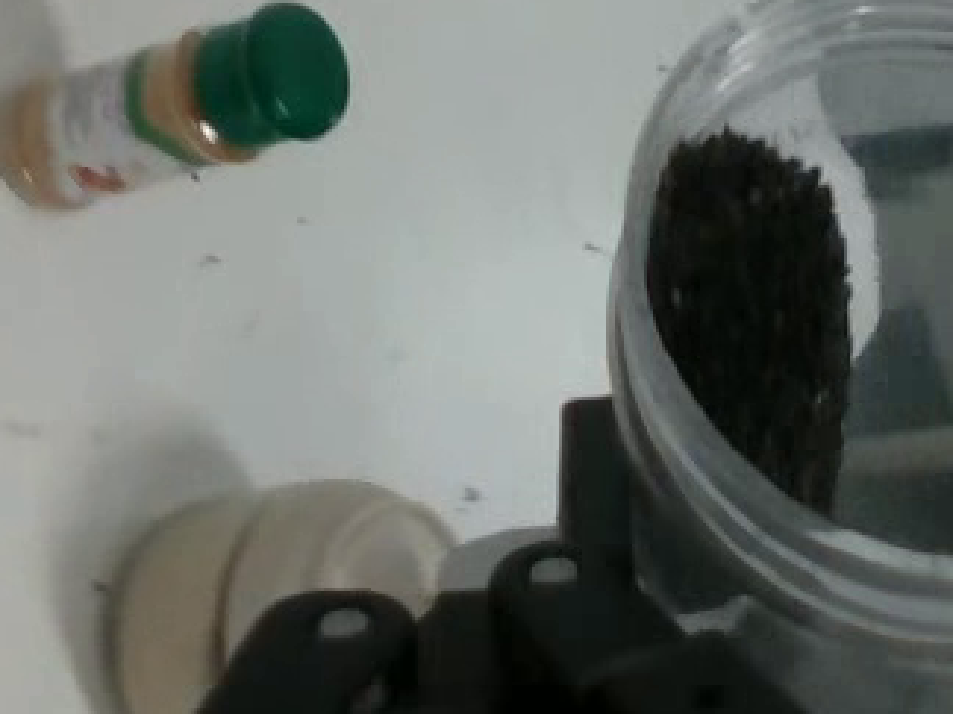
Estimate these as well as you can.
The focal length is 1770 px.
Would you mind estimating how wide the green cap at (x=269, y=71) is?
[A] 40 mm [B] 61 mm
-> [A] 40 mm
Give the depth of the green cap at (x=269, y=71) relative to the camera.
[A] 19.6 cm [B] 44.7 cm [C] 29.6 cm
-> [B] 44.7 cm
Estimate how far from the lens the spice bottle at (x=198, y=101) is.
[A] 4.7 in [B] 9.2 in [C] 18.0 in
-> [C] 18.0 in
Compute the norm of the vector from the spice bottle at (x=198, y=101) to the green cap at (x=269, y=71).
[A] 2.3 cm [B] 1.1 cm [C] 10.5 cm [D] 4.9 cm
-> [A] 2.3 cm
